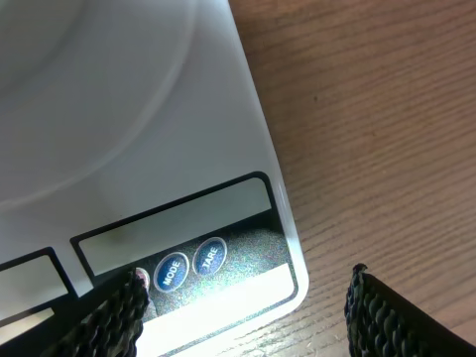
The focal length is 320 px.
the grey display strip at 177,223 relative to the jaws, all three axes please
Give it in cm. left 2.3 cm / up 1.0 cm / forward 2.1 cm
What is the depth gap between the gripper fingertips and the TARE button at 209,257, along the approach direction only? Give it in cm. 2.0 cm
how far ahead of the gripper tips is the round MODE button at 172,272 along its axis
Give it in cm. 1.6 cm
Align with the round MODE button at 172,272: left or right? left
